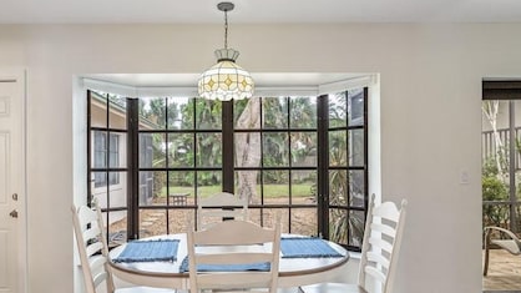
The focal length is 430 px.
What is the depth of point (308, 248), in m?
2.666
